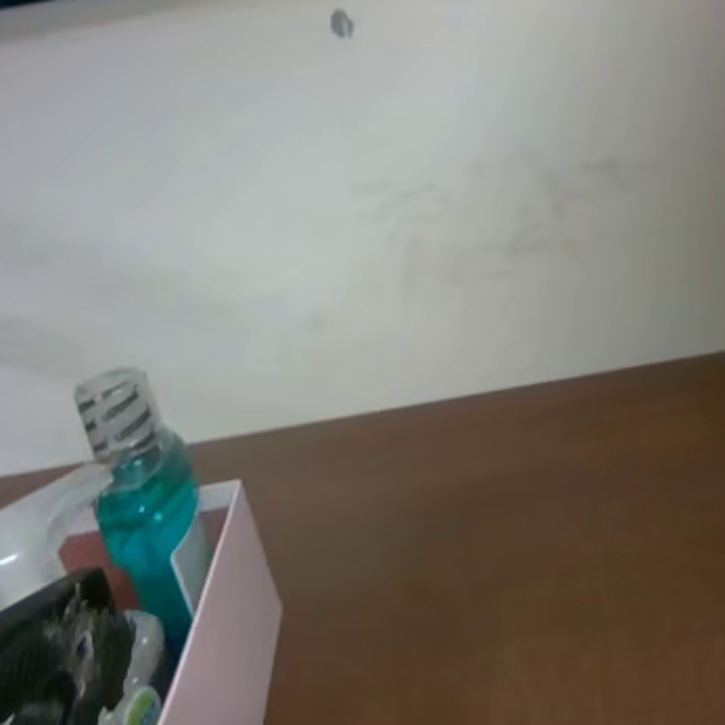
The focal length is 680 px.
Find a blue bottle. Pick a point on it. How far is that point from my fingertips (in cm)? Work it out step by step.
Where the fingertips would meet: pixel (439, 604), depth: about 9.5 cm
Blue bottle: pixel (147, 515), depth: about 29.8 cm
Forward = object depth - fingertip depth = 29.8 - 9.5 = 20.3 cm
Right of the fingertips: about -12.9 cm
Down from the fingertips: about 3.6 cm
Distance = sqrt(forward^2 + right^2 + down^2) = sqrt(20.3^2 + (-12.9)^2 + 3.6^2) = 24.3 cm
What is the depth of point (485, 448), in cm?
55.0
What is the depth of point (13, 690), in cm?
6.8
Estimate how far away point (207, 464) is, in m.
0.600
